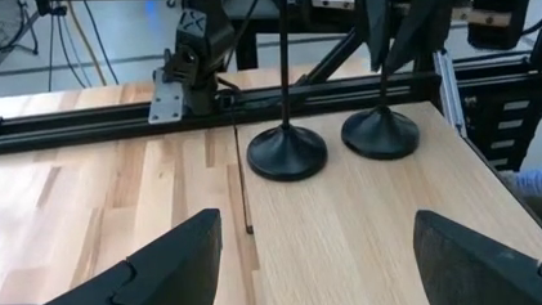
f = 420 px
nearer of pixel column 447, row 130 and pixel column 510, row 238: pixel column 510, row 238
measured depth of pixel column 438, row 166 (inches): 13.8
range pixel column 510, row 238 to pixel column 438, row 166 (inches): 3.4
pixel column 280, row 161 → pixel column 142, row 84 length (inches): 22.1
